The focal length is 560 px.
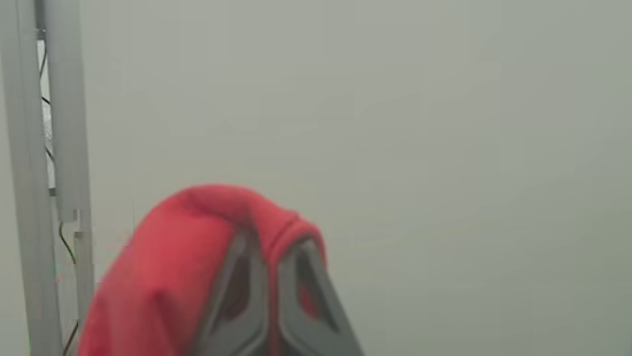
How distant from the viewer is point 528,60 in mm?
812

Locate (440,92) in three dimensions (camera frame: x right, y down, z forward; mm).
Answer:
(162, -111, 759)

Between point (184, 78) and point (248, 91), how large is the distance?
0.075m

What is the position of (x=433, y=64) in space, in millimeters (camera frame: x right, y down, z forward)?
(150, -144, 746)

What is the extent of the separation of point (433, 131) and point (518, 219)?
217mm

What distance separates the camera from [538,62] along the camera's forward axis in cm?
82.0

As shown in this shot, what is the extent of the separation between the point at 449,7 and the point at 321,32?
0.184 metres

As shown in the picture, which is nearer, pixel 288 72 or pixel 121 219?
pixel 121 219

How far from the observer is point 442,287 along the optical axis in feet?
2.716

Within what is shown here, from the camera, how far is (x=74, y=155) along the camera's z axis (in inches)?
22.60

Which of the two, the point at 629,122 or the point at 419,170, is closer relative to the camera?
the point at 419,170

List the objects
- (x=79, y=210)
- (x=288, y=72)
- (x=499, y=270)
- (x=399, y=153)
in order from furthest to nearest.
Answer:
(x=499, y=270) → (x=399, y=153) → (x=288, y=72) → (x=79, y=210)

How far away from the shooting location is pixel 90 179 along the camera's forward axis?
1.923 feet

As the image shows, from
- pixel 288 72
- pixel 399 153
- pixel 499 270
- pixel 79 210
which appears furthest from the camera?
pixel 499 270

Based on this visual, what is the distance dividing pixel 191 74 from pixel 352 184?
0.811ft

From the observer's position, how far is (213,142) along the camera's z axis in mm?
638

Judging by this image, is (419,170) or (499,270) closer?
(419,170)

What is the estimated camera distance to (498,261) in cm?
86.6

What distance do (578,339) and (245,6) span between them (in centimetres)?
79.4

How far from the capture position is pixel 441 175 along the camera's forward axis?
78.7cm

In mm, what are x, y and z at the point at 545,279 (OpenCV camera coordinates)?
(366, 165, 919)

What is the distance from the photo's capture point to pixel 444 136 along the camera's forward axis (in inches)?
30.54

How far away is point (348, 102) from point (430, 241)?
23.9 centimetres
